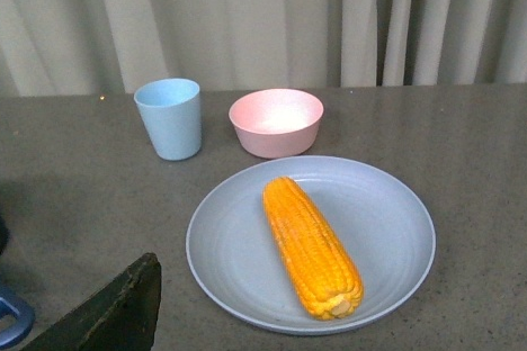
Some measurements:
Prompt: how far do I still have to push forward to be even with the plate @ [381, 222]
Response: 11.2 in along the approach axis.

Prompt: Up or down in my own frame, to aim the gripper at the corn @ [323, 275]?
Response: Move the gripper down.

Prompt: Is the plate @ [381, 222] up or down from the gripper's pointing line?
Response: Shift down.

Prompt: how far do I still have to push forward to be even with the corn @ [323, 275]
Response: 7.1 in along the approach axis.

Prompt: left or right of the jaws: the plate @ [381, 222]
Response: Looks like right.

